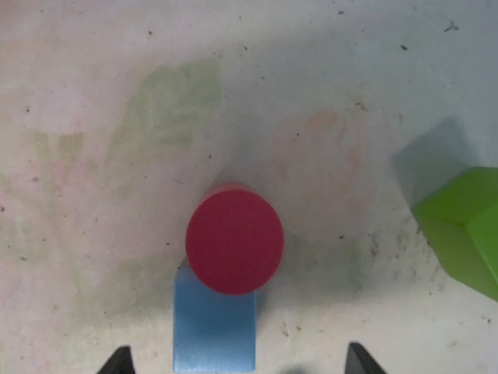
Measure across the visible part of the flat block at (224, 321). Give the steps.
Real size ≈ 2.8 cm
Opposite edges: (173, 320), (256, 322)
Apparent size = √((256 − 173)² + (322 − 320)²) = 83 px
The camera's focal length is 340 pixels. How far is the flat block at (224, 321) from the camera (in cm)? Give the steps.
Depth = focal length × real size ÷ apparent size = 340 × 2.8 ÷ 83 = 11.5 cm
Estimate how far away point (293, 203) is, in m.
0.132
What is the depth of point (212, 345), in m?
0.117
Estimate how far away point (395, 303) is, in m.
0.135
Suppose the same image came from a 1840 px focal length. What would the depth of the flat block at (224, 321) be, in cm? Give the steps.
Depth = focal length × real size ÷ apparent size = 1840 × 2.8 ÷ 83 = 62.1 cm
